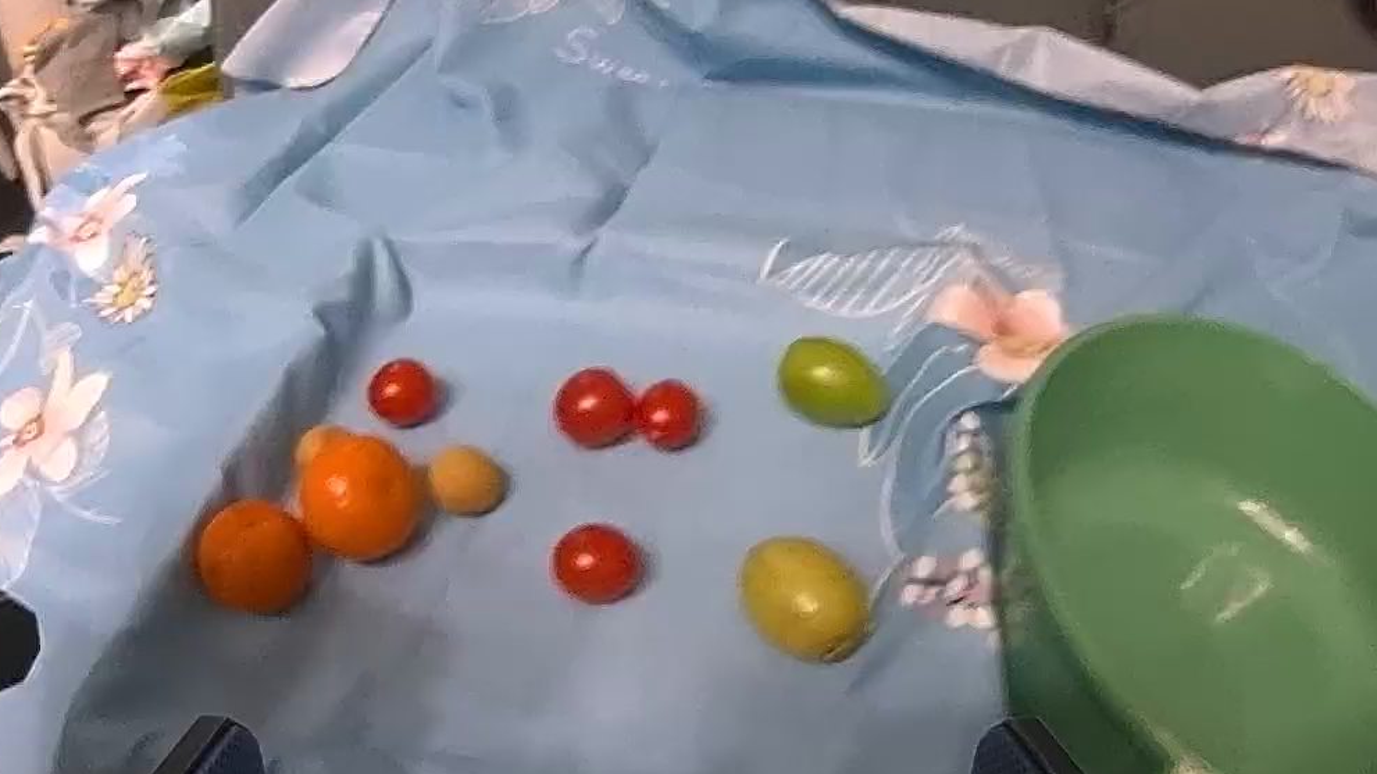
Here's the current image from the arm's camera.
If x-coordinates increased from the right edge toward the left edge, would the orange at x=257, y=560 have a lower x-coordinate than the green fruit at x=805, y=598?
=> no
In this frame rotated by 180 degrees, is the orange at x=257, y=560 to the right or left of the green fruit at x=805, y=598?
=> right
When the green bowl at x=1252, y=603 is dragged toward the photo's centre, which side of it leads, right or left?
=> left
